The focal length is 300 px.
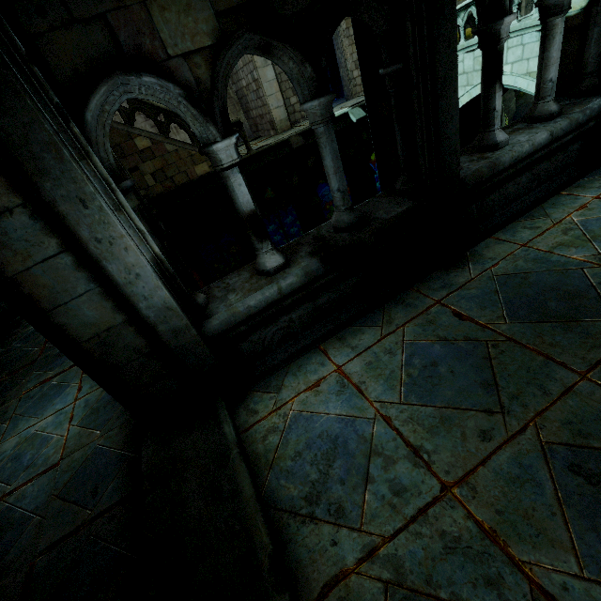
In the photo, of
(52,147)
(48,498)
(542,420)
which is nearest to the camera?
(52,147)

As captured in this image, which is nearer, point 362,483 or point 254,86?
point 362,483

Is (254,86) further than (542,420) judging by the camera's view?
Yes

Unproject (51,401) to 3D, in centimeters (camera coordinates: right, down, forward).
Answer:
(-348, 141, 419)

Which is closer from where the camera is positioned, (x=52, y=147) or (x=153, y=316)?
(x=52, y=147)

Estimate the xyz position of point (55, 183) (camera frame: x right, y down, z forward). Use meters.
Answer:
(-1.51, -0.72, 1.85)

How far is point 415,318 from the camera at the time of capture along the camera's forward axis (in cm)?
328

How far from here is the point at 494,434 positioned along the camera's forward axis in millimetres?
2152

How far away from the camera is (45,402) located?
13.8 feet

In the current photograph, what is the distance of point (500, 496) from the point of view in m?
1.88

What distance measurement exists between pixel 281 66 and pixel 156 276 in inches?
78.1

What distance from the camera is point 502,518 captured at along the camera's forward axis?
1789 mm

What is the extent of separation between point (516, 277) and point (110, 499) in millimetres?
4532

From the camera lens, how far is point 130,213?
7.19ft

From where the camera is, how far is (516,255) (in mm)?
3539

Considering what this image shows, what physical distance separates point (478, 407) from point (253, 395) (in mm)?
2066

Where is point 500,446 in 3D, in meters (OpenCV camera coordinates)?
(1.38, 1.01, 2.08)

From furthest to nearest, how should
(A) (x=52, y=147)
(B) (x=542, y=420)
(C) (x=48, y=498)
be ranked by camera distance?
(C) (x=48, y=498) > (B) (x=542, y=420) > (A) (x=52, y=147)

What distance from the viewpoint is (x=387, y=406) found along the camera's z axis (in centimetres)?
259

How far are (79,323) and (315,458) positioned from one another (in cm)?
213

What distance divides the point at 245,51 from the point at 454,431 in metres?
3.29

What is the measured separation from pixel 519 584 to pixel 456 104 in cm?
363

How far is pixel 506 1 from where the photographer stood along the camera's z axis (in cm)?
294
